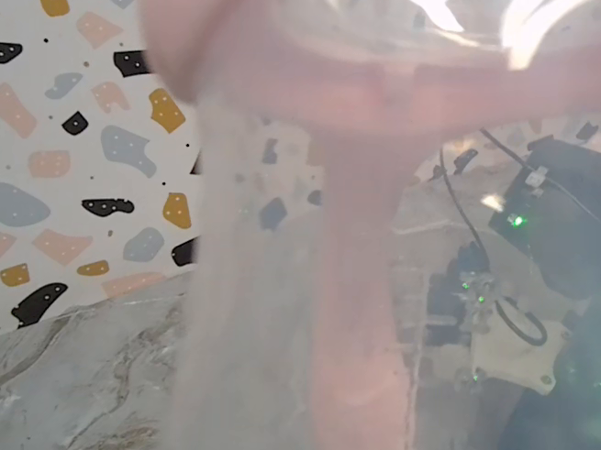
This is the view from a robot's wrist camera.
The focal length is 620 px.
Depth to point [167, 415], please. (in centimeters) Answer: 53.6
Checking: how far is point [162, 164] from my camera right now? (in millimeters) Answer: 676
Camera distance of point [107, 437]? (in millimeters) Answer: 529
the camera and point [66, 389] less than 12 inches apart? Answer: No.
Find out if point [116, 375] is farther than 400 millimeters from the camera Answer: Yes.
